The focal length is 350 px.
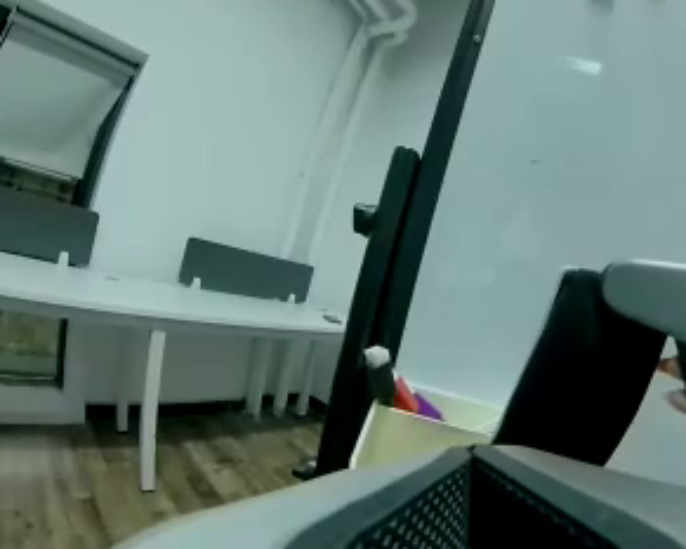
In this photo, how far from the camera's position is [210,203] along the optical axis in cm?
200.7

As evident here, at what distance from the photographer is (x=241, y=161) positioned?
6.760 ft

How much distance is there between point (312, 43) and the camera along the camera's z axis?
2120 millimetres

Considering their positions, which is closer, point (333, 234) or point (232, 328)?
point (232, 328)

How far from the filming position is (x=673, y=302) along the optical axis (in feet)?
0.295

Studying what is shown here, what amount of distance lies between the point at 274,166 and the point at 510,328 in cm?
214.8

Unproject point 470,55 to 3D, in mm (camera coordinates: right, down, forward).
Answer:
(93, -181, 249)

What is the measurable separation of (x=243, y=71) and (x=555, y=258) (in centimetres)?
216.1

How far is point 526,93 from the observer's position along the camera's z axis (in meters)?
0.237

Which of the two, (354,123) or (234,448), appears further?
(354,123)

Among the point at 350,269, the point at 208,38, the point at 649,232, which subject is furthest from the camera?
the point at 350,269

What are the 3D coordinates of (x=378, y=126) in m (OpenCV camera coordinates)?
(0.205, -1.015, 2.350)

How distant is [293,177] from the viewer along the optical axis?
2292 millimetres

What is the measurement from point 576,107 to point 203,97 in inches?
79.70

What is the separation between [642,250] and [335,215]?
7.542ft

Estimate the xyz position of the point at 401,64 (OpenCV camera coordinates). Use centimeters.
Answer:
(34.4, -149.3, 231.3)

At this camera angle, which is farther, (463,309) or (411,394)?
(463,309)

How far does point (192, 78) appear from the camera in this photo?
1.768 metres

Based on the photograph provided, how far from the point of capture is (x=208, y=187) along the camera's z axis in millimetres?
1976

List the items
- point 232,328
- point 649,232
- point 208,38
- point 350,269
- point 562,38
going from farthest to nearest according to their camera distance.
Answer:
point 350,269, point 208,38, point 232,328, point 562,38, point 649,232

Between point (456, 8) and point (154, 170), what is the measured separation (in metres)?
2.195

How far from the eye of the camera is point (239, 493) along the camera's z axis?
1.503 metres

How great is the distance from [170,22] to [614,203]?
7.041ft
